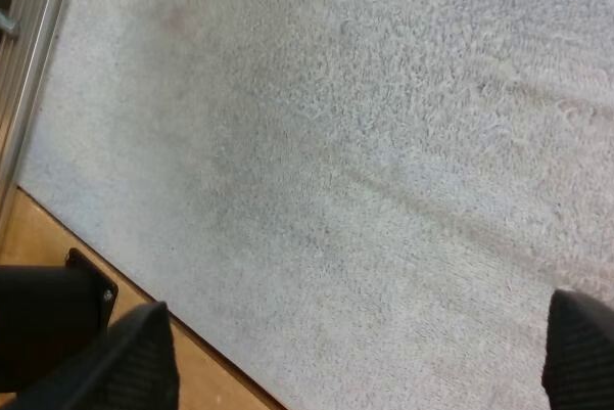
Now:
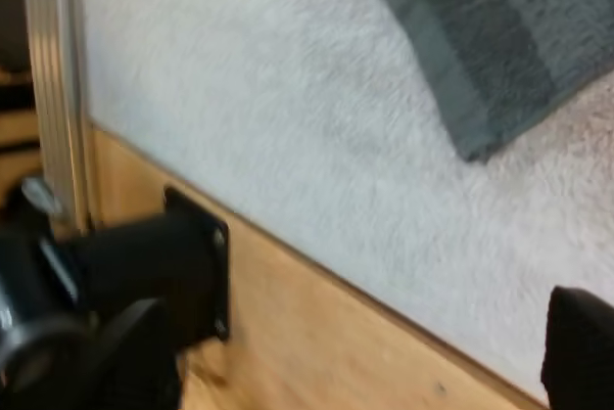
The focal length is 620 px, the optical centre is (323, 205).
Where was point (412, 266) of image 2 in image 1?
[253, 331]
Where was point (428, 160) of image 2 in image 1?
[279, 258]
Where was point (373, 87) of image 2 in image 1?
[255, 204]
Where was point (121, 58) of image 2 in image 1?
[64, 142]
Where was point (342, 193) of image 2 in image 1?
[217, 273]
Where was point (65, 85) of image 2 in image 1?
[6, 151]
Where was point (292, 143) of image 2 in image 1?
[189, 232]
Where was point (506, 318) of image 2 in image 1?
[306, 371]
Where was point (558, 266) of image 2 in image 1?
[342, 336]
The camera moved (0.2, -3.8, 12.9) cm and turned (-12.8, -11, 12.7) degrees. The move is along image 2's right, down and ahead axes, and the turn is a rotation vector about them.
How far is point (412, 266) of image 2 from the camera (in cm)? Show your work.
Match in image 1: (253, 331)
Lens distortion: small
Corrected for the turn = (253, 331) rotated by (12.8, 11, -12.7) degrees = (386, 190)
Disparity in y = 190 - 266 = -76 px
Pixels from centre = 190 - 205 = -15 px
Depth = (focal length × move down - pixels from centre × move ahead) / disparity = (620 × (-3.8) - (-15) × 12.9) / (-76) = (-2356 - (-193.5)) / (-76) = -2162.5 / (-76) = 28.5 cm
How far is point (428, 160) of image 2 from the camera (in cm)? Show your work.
Match in image 1: (279, 258)
Lens distortion: small
Corrected for the turn = (279, 258) rotated by (12.8, 11, -12.7) degrees = (395, 115)
Disparity in y = 115 - 160 = -45 px
Pixels from centre = 115 - 205 = -90 px
Depth = (focal length × move down - pixels from centre × move ahead) / disparity = (620 × (-3.8) - (-90) × 12.9) / (-45) = (-2356 - (-1161)) / (-45) = -1195 / (-45) = 26.6 cm
